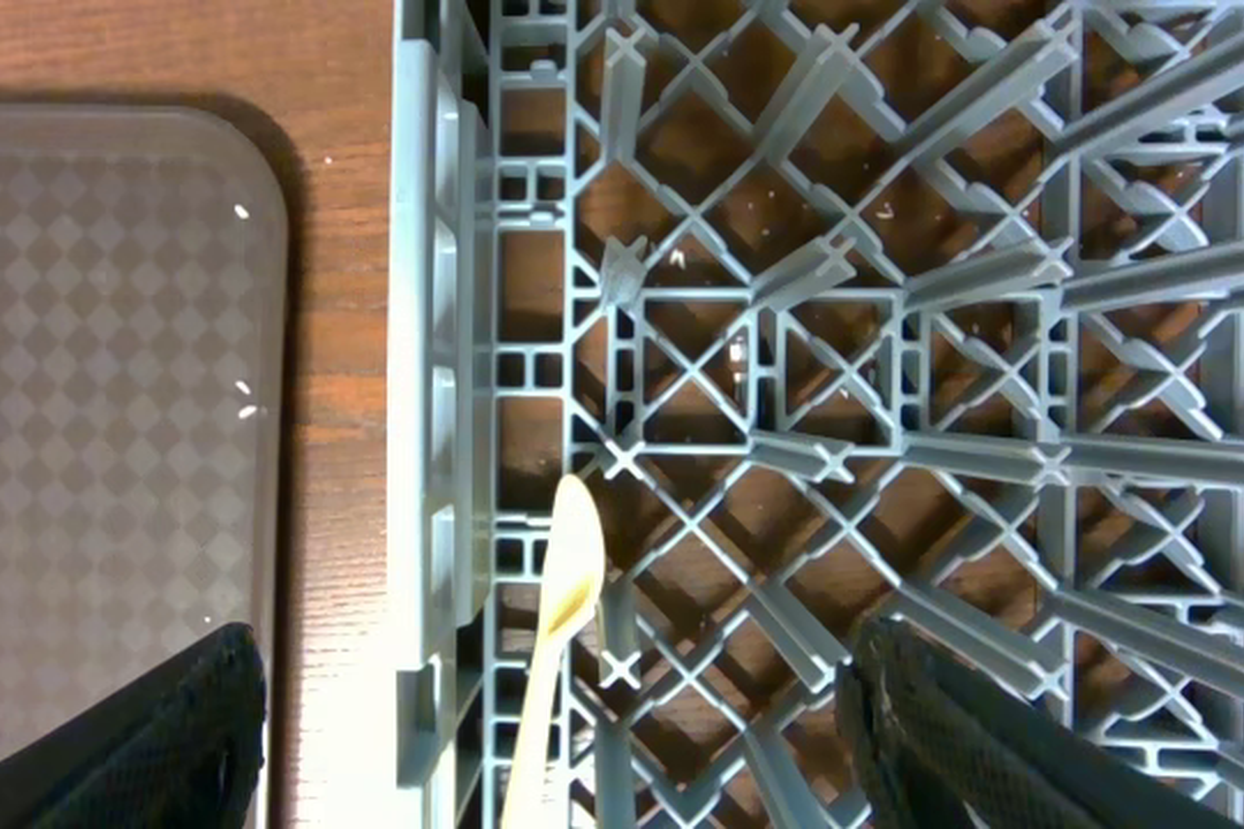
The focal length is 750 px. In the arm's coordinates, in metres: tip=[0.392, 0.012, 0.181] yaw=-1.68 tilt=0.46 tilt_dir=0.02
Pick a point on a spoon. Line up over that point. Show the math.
Spoon: at (577, 540)
Where the gripper would land: (573, 532)
Gap right in the image ≈ 0.001 m
Gap up in the image ≈ -0.003 m
Image right, in the arm's axes = (cos(yaw), sin(yaw)) = (cos(-1.68), sin(-1.68)) = (-0.109, -0.994)
Image up, in the arm's axes = (-sin(yaw), cos(yaw)) = (0.994, -0.109)
Move = gap right · image right + gap up · image up = 0.001 · (-0.109, -0.994) + (-0.003) · (0.994, -0.109) = (-0.003, -0.001) m
Goal = tip + move = (0.392, 0.012) + (-0.003, -0.001) = (0.389, 0.011) m
Length of the move = √((-0.003)² + (-0.001)²) = 0.003 m
Lined up before moving (within 0.02 m)? 0.003 < 0.02, so yes
